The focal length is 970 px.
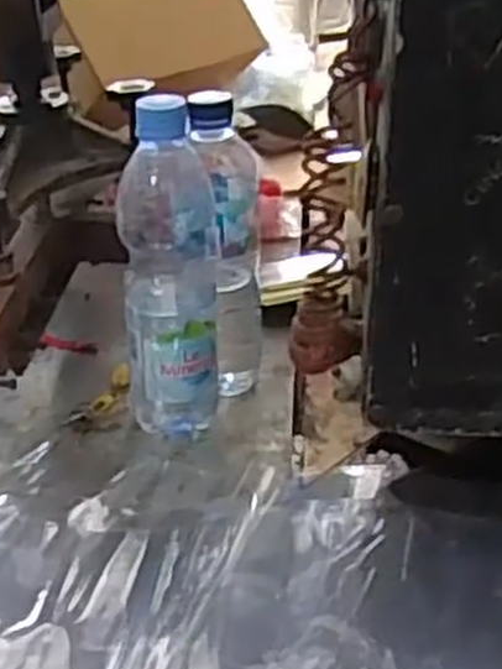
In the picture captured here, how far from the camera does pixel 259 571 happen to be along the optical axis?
0.547 metres

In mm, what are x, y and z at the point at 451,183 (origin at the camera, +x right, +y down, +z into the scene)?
(89, -67, 458)

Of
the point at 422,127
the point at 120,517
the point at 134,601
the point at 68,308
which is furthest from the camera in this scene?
the point at 68,308

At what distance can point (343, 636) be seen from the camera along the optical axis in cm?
50.3

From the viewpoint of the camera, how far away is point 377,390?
511 millimetres

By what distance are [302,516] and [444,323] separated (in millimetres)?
160

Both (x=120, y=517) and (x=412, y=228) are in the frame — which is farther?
(x=120, y=517)

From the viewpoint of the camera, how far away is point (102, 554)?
0.589m

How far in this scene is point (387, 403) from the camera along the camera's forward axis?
1.681ft

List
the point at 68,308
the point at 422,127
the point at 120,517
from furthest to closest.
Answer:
1. the point at 68,308
2. the point at 120,517
3. the point at 422,127

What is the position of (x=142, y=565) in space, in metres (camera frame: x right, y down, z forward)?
(-0.064, 0.137, 0.567)

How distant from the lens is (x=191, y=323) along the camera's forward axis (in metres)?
0.678

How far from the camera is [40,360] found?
82.2 centimetres

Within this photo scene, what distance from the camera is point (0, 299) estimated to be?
662 mm

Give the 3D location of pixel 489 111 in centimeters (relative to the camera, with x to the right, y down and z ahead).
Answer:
(10.0, -9.4, 43.9)

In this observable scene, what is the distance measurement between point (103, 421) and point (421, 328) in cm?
32.6

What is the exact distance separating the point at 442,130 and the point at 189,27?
2.507 feet

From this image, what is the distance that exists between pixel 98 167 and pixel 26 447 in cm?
21.8

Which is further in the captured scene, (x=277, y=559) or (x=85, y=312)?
(x=85, y=312)

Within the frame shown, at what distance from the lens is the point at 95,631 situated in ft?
1.706

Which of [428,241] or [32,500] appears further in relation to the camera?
[32,500]

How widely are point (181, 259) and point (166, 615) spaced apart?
0.273 meters

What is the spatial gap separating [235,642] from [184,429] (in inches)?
9.48
